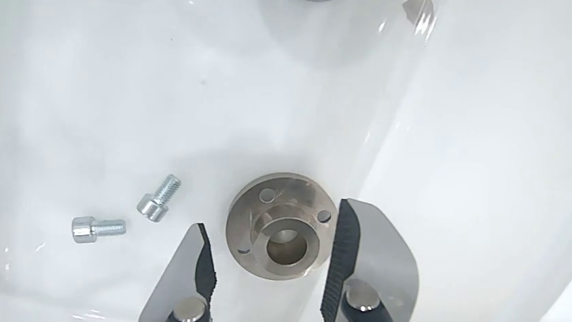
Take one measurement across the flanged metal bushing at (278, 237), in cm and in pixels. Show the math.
Physical size ≈ 5.0 cm
Endpoints: (272, 279), (289, 173)
Size in pixels = √((289 - 272)² + (279 - 173)²) = 107 px
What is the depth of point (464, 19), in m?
0.136
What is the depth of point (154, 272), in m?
0.170
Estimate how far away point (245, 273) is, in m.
0.174
